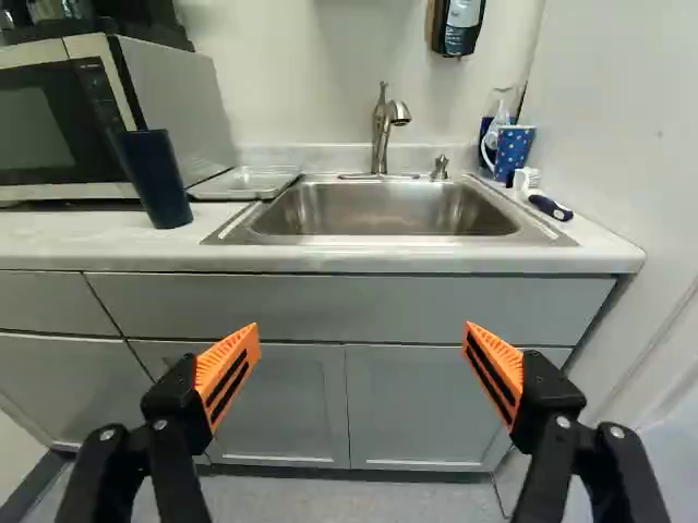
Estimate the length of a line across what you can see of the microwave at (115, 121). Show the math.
Physical span: about 29.6 cm
Edges: (114, 34), (117, 198)
Span in pixels = sqrt((117 - 114)^2 + (198 - 34)^2) = 164 px
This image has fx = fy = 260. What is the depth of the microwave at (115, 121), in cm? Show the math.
Depth = focal length * physical span / span in pixels = 260 * 29.6 / 164 = 46.9 cm
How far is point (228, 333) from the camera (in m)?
0.51
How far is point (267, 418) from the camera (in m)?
0.64
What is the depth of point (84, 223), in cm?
52.5
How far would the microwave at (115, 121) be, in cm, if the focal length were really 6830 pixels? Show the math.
Depth = focal length * physical span / span in pixels = 6830 * 29.6 / 164 = 1232.7 cm
